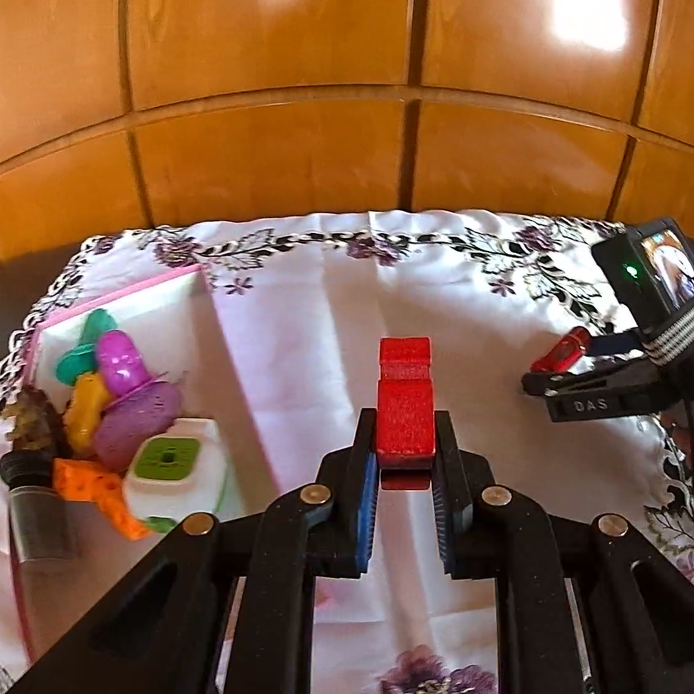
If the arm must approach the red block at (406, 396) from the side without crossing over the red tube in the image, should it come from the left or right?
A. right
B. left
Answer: B. left
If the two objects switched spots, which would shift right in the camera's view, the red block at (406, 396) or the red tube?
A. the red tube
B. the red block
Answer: B. the red block
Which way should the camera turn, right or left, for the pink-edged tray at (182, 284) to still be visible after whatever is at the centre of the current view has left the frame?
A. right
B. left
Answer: B. left
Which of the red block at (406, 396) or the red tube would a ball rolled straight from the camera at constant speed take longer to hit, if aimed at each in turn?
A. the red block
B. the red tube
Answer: B. the red tube
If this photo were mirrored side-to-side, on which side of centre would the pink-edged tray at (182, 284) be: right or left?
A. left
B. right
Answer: B. right
